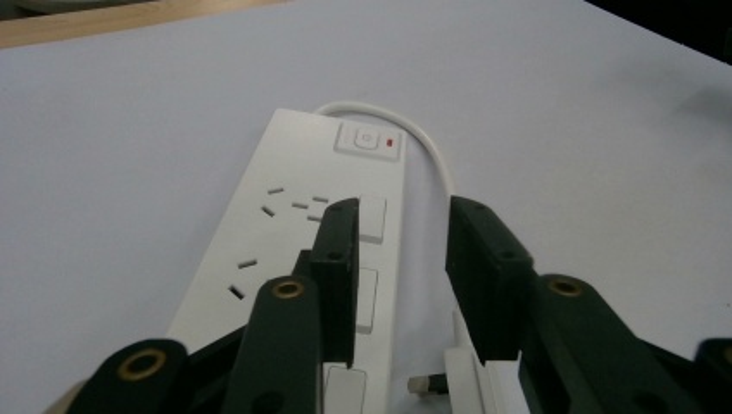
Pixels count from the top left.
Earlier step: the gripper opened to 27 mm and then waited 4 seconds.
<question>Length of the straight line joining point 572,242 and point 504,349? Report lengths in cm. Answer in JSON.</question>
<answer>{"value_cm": 17.6}</answer>
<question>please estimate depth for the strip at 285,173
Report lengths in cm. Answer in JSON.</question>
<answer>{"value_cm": 20.0}</answer>
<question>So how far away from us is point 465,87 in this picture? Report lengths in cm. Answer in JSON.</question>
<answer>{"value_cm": 32.7}</answer>
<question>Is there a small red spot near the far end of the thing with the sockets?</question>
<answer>Yes, there is.</answer>
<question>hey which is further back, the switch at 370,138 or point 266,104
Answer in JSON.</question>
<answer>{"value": "point 266,104"}</answer>
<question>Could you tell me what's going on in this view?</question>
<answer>A dark two-fingered gripper reaches in from the bottom of the view over a pale surface. Beyond and below it lies a white power strip with sockets and switches, and its white cord curves around to the right. A white plug-like piece with a prong sits near the bottom, partly behind the right finger.</answer>
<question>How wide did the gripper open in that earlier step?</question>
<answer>27 mm</answer>
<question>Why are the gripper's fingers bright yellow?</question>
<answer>They aren't; they're dark, nearly black.</answer>
